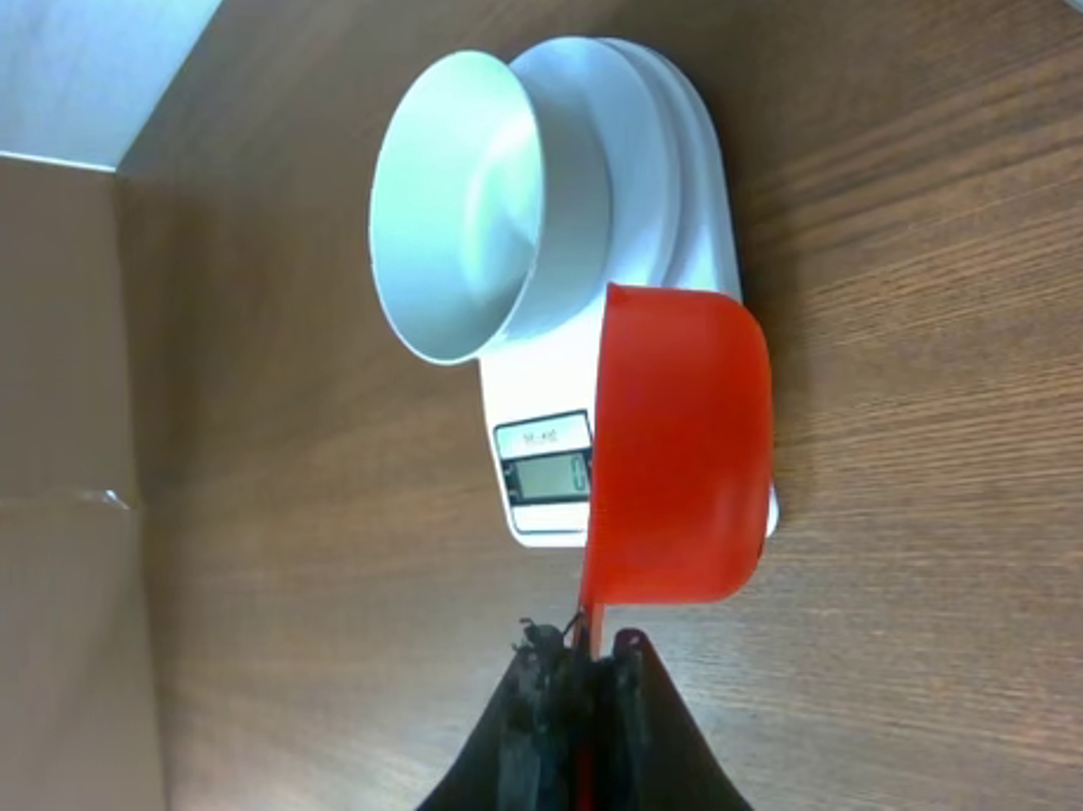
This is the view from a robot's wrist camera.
Is the scoop seen at (675,444) more than 1.5 inches wide, edge to edge? True or false? False
Work out how far the scale seen at (692,199) is from the camera's viewpoint. (in inches) I'd estimate 11.4 inches.
Roughly how far is the scale seen at (692,199) from the scoop seen at (675,444) in the actual scene (inches)? Looks like 8.3 inches.
Depth reading at the scoop seen at (675,444) (inches)? That's 3.8 inches.
What's the real length of the scoop seen at (675,444), longest dimension (inches)? Somewhere around 1.7 inches.
